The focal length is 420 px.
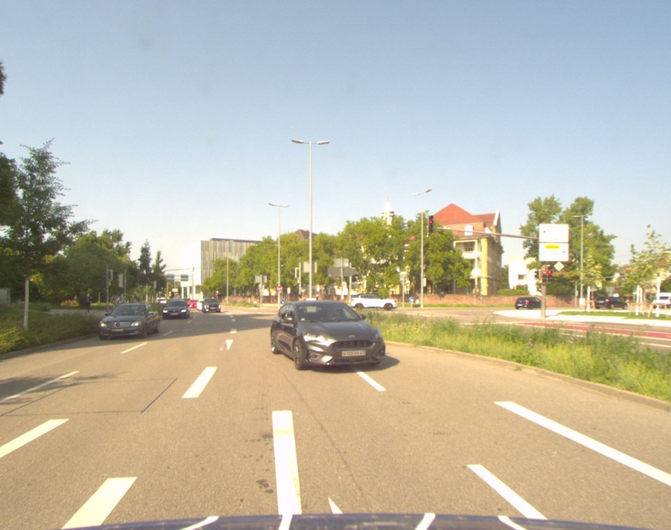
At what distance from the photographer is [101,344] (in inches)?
571

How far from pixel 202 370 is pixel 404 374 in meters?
4.50

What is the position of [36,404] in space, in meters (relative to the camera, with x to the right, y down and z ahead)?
(-4.99, 2.30, 6.29)

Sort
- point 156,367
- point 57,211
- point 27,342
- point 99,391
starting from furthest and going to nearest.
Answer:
point 57,211, point 27,342, point 156,367, point 99,391

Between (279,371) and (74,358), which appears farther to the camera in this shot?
(74,358)

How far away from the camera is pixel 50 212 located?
13231mm

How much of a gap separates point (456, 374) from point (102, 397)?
22.0 ft

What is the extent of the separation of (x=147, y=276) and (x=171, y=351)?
796 inches

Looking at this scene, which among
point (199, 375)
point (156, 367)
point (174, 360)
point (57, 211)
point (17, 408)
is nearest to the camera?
point (17, 408)

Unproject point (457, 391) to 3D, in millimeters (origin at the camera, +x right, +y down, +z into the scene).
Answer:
(2002, 2139, 7177)

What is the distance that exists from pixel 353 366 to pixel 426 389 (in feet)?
8.18

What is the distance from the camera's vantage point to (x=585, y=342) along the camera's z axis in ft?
30.2

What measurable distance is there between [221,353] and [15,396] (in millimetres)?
5795

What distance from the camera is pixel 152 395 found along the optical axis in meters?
6.88

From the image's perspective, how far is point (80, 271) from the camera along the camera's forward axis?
144 ft

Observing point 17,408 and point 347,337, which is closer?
point 17,408

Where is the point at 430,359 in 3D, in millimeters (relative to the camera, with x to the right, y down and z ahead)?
(2264, 2365, 10525)

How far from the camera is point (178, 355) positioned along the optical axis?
11.8m

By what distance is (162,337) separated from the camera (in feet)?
56.5

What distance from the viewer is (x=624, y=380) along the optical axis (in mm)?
6906

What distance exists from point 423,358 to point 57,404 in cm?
818

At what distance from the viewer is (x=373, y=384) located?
25.4 feet

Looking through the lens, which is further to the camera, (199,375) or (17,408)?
(199,375)
